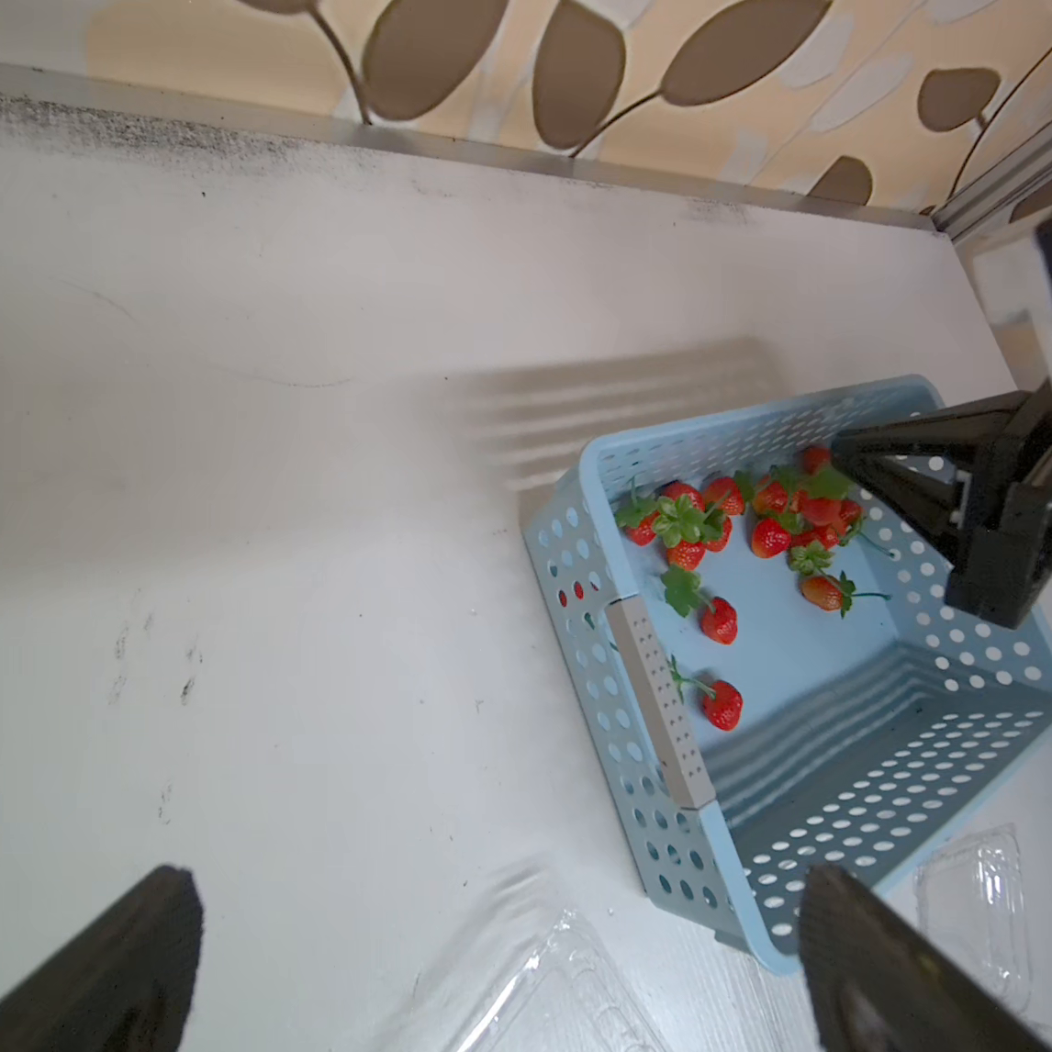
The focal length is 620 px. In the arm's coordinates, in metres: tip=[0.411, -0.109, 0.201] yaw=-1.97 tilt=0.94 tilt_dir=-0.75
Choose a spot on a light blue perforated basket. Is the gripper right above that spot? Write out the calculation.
Light blue perforated basket: at (863, 819)
Where the gripper would land: (309, 849)
Error right in the image ≈ 0.265 m
Error up in the image ≈ 0.008 m
Image right, in the arm's axes = (cos(yaw), sin(yaw)) = (cos(-1.97), sin(-1.97)) = (-0.389, -0.921)
Image up, in the arm's axes = (-sin(yaw), cos(yaw)) = (0.921, -0.389)
Move = error right * image right + error up * image up = 0.265 * (-0.389, -0.921) + 0.008 * (0.921, -0.389) = (-0.096, -0.247) m
Target = tip + move = (0.411, -0.109) + (-0.096, -0.247) = (0.315, -0.356) m
Length of the move = sqrt((-0.096)^2 + (-0.247)^2) = 0.265 m
Lined up (within 0.02 m)? 0.265 >= 0.02, so no
